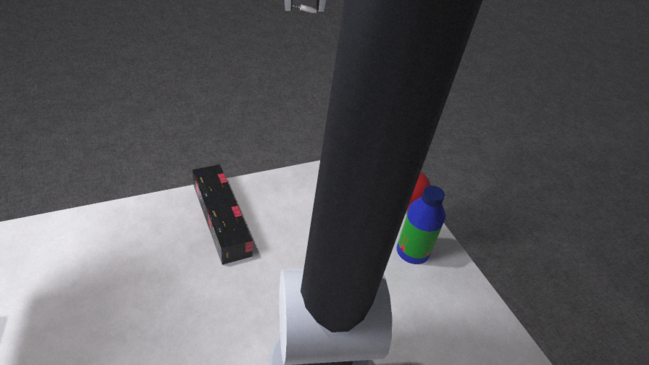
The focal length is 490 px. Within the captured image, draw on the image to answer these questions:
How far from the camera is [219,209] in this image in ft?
2.448

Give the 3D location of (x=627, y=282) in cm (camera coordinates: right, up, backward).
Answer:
(99.6, -32.7, -161.2)

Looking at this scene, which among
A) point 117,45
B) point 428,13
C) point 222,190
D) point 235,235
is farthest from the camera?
point 117,45

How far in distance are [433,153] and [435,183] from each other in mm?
186

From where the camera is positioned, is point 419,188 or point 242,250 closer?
point 242,250

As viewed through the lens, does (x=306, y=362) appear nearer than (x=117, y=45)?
Yes

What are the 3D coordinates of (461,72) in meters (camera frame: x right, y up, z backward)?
(0.703, 0.569, -2.528)

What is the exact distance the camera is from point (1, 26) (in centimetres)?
235.6

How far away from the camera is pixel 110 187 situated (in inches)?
65.62

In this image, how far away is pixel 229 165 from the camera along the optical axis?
1.813 meters

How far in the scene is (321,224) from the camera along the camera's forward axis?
378 mm

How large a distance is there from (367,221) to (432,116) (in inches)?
3.70

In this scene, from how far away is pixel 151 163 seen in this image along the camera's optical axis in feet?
5.823

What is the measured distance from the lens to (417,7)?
23.6 centimetres

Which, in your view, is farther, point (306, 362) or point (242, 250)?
point (242, 250)

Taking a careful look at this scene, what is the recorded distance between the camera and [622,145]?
2.199m

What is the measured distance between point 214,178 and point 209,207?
0.213ft

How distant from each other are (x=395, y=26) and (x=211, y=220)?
0.542m

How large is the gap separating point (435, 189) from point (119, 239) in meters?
0.472

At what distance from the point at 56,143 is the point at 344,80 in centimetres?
180.9

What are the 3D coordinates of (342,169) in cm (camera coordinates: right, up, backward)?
(1.2, 0.9, -32.6)

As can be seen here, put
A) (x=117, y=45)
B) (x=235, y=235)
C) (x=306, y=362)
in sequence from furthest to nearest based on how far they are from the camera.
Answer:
(x=117, y=45), (x=235, y=235), (x=306, y=362)

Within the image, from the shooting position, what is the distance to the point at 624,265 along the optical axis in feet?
5.462
